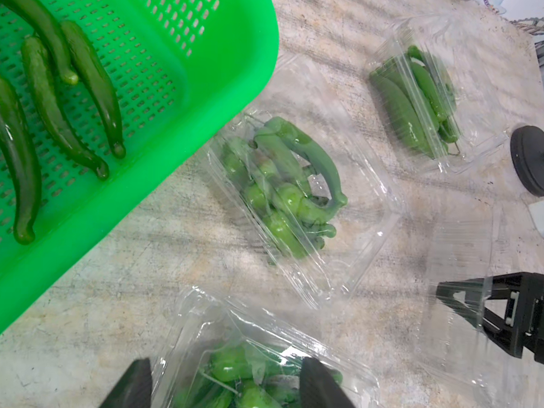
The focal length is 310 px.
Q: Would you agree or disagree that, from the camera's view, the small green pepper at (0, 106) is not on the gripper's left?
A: disagree
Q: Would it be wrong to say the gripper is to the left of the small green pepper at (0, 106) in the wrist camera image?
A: yes
